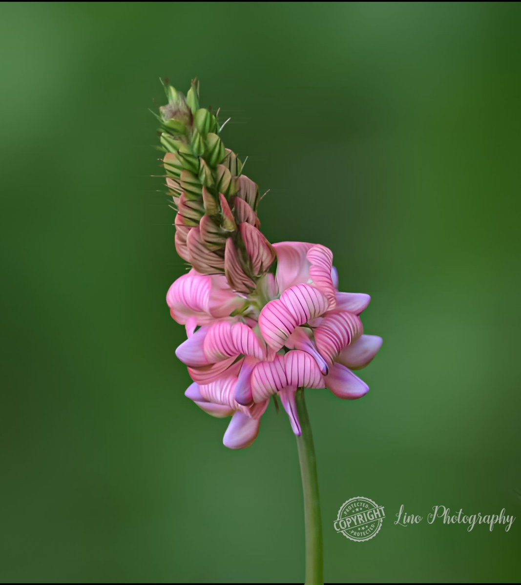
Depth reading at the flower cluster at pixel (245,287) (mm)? 124 millimeters
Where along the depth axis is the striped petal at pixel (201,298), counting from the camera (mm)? 125 millimeters
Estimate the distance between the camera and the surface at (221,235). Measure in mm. 120 millimeters
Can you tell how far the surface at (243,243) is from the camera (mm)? 121 millimeters
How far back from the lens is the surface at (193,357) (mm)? 124 millimeters
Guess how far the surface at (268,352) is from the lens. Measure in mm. 122 millimeters
